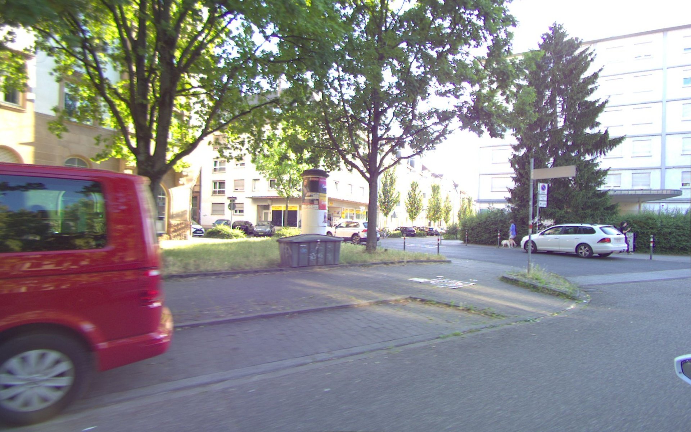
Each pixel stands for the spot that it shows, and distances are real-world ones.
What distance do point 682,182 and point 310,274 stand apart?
127 ft

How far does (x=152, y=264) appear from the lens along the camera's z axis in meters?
3.15

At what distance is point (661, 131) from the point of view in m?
32.1

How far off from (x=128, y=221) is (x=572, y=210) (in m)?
24.1

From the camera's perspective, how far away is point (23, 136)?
1533cm

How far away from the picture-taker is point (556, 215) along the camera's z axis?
21698 mm

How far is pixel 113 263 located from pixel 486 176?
39860 mm

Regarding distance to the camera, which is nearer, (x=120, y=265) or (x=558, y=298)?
(x=120, y=265)

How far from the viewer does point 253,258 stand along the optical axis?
9.84m

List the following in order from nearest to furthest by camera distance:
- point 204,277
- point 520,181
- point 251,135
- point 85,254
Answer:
point 85,254 → point 204,277 → point 251,135 → point 520,181

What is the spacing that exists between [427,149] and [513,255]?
607 cm

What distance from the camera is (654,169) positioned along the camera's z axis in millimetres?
32382

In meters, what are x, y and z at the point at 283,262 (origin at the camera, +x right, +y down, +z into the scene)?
(-1.76, 1.15, 9.74)

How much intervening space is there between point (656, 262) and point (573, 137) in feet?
36.0

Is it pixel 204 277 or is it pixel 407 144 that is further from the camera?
pixel 407 144

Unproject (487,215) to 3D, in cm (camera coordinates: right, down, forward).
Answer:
(988, -22, 2505)

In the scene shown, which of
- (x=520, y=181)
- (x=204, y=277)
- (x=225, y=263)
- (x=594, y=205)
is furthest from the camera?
(x=520, y=181)

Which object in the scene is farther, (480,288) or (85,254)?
(480,288)

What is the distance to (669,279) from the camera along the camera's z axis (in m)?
10.1

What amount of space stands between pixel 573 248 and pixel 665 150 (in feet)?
83.7

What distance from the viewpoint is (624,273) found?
10876 mm

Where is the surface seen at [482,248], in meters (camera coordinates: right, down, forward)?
(7.12, 1.55, 18.80)

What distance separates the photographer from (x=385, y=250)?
12.9 metres
